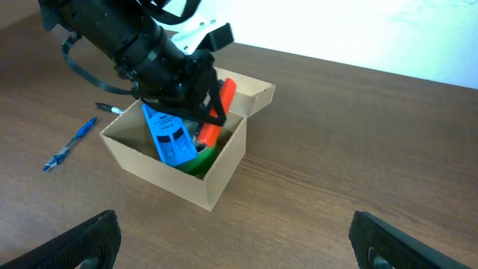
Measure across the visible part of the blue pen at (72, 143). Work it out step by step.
Actual size ~ 13.5 cm
Endpoints: (47, 170), (96, 119)
Size in the image = sqrt((96 - 47)**2 + (170 - 119)**2) = 71 px
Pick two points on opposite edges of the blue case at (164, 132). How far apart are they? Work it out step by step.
Actual size ~ 5.1 cm
Endpoints: (153, 137), (184, 125)
Size in the image = sqrt((184 - 153)**2 + (137 - 125)**2) = 33 px
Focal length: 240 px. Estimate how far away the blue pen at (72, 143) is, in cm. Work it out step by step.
Depth = focal length * actual size / size in the image = 240 * 13.5 / 71 = 45.6 cm
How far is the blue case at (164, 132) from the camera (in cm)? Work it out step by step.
Depth = focal length * actual size / size in the image = 240 * 5.1 / 33 = 37.1 cm
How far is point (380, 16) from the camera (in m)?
0.568
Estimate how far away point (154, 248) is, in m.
0.361
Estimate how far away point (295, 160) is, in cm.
46.4
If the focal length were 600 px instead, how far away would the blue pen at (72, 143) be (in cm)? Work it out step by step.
Depth = focal length * actual size / size in the image = 600 * 13.5 / 71 = 114.1 cm
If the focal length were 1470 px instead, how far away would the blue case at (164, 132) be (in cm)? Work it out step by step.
Depth = focal length * actual size / size in the image = 1470 * 5.1 / 33 = 227.2 cm
